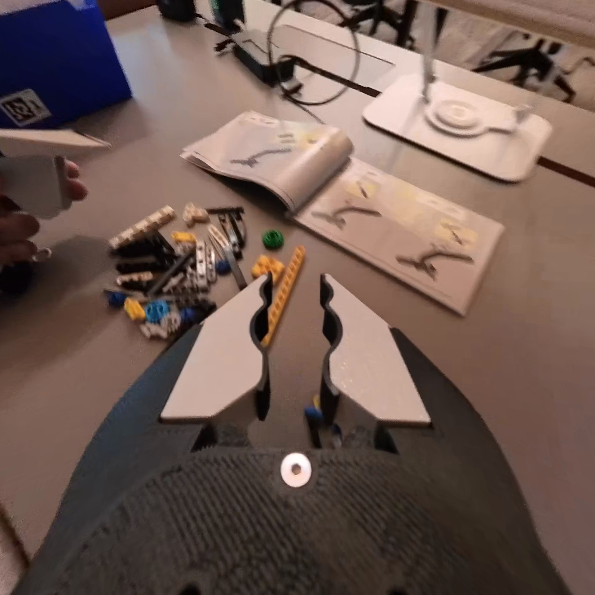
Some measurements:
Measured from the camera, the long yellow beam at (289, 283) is 22.9 cm away.
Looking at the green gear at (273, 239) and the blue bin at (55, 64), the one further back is the blue bin.
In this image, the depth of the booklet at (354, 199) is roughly 28.2 cm.
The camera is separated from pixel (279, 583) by 3.7 cm.
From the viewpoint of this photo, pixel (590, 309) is 22.8 cm away.
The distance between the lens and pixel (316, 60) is 43.6 cm.
